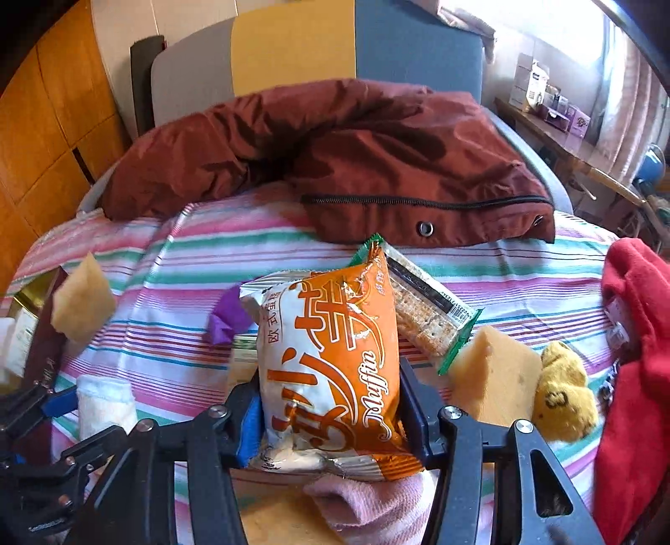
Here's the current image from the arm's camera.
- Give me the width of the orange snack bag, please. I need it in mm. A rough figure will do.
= 52
